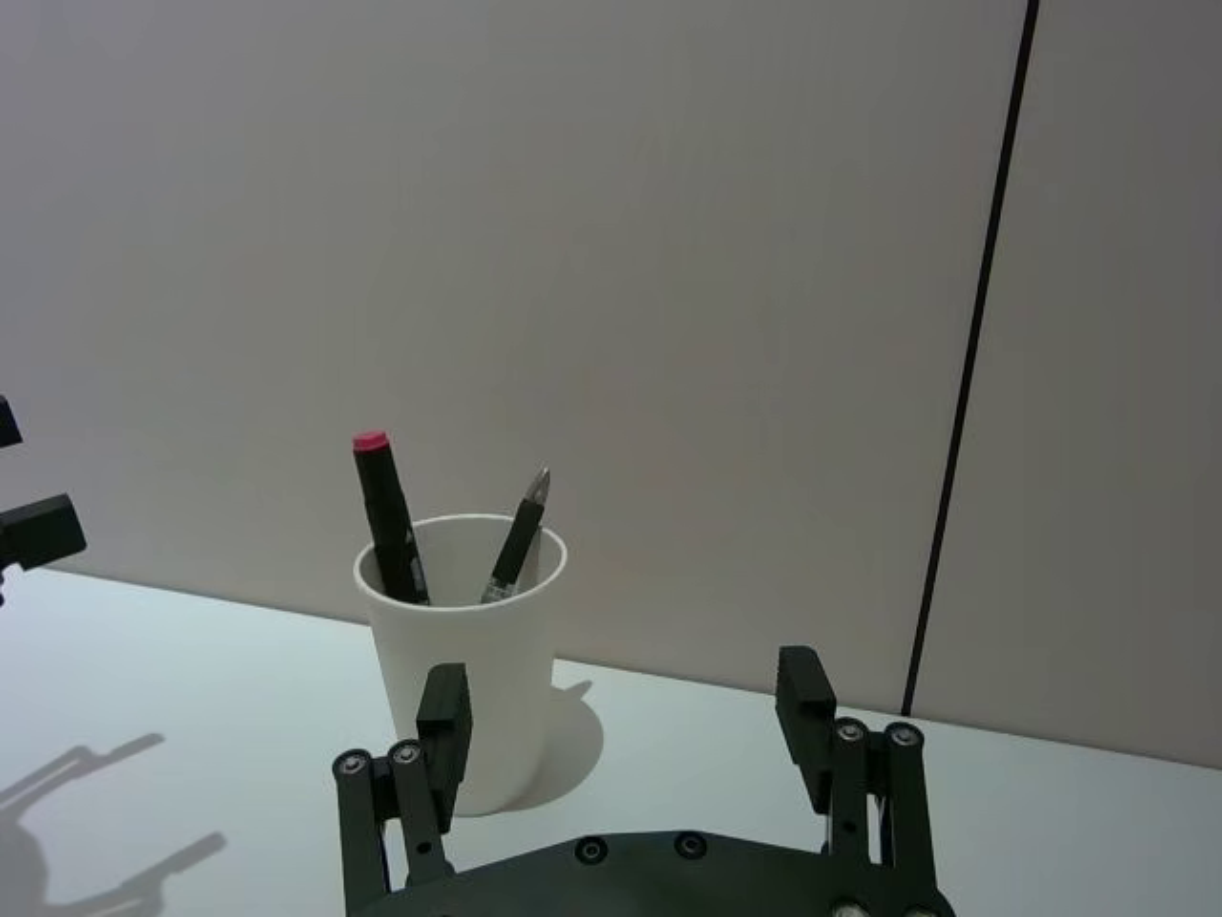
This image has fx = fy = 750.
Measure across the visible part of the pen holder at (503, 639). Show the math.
True span ≈ 13.1 cm
Edges: (447, 515), (522, 792)
Span in pixels = √((522 − 447)² + (792 − 515)²) = 287 px
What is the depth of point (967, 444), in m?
0.342
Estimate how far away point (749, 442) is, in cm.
37.0
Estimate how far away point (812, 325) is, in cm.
34.1
